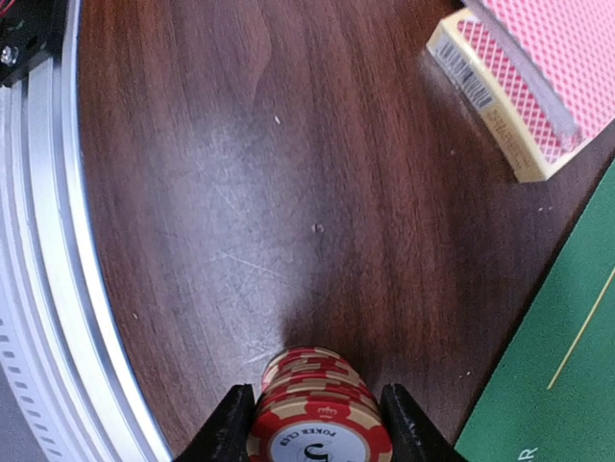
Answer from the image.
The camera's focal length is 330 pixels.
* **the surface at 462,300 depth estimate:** 11.4 cm
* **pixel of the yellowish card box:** 490,96
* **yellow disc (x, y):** no yellow disc in this image
